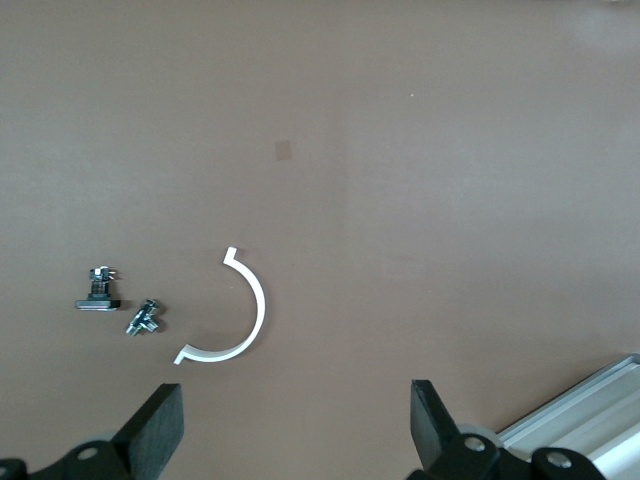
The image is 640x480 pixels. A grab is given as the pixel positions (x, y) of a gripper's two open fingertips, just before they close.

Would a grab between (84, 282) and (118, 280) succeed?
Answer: Yes

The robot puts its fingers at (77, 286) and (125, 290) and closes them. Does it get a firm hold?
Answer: Yes

